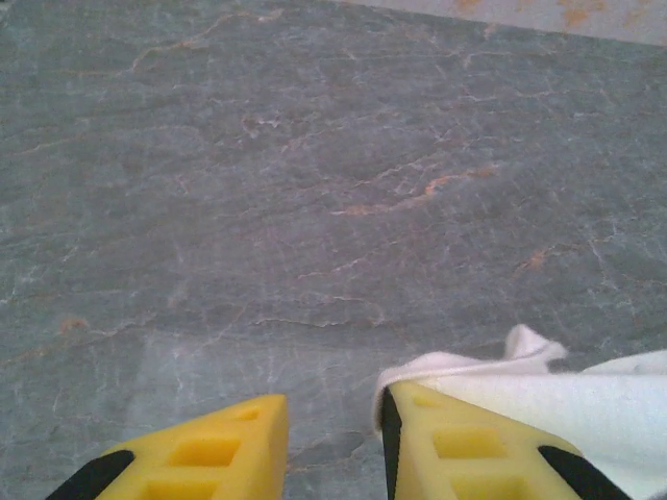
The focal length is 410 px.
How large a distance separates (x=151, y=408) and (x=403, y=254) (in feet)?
0.729

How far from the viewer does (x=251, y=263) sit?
1.081ft

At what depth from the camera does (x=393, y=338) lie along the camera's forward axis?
1.026 ft

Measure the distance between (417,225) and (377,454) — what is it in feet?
0.618

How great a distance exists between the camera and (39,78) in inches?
15.54

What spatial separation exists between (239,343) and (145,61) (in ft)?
1.036

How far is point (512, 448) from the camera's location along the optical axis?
0.063m

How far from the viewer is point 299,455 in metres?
0.268

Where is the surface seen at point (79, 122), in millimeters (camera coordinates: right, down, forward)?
(-230, -119, 376)

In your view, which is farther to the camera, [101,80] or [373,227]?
[101,80]

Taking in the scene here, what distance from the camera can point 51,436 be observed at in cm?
25.8

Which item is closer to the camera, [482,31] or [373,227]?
[373,227]

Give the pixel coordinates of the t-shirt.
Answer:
(542, 401)

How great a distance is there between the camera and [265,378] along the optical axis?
289 mm

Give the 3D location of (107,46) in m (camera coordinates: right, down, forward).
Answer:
(-0.231, -0.215, 0.426)

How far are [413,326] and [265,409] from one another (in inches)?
9.98

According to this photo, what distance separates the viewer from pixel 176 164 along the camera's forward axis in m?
0.366

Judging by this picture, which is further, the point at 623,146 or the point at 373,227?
the point at 623,146
